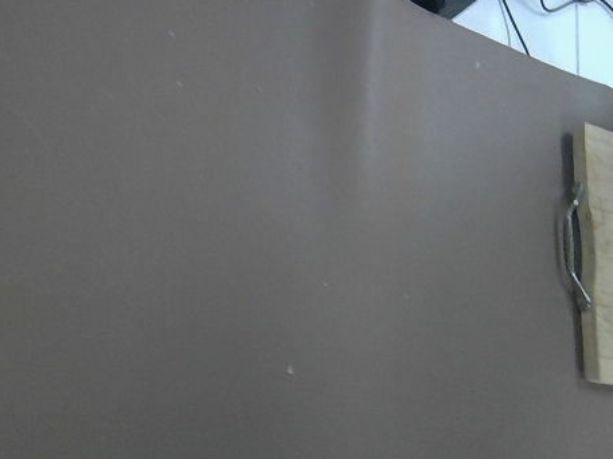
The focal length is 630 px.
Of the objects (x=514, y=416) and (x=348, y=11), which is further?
(x=348, y=11)

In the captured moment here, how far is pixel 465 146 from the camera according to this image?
573mm

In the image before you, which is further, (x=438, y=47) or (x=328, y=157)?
(x=438, y=47)

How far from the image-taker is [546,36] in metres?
0.748

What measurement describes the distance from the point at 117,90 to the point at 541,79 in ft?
1.375

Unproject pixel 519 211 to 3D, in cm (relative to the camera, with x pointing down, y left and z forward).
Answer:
(-1.7, -19.4, 57.6)

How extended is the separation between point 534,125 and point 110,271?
42.3cm

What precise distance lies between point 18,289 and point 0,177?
0.078m

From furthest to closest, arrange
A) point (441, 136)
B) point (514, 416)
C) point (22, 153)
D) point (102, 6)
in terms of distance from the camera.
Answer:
point (441, 136)
point (514, 416)
point (102, 6)
point (22, 153)

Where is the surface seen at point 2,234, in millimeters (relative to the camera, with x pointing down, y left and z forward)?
(3, 201, 406)

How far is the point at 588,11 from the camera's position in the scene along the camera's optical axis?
31.28 inches

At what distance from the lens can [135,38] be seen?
18.91 inches

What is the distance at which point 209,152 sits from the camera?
18.81 inches

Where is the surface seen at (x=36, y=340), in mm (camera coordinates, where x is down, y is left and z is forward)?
(71, 172, 398)

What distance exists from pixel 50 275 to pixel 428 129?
34.0 centimetres

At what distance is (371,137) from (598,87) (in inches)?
11.54

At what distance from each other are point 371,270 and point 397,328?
0.049 metres

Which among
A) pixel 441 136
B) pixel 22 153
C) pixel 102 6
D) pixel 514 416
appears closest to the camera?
pixel 22 153

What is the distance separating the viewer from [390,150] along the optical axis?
54.1 cm

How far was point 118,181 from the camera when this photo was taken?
0.445 meters

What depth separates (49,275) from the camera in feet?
1.347

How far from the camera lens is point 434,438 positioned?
48.3cm
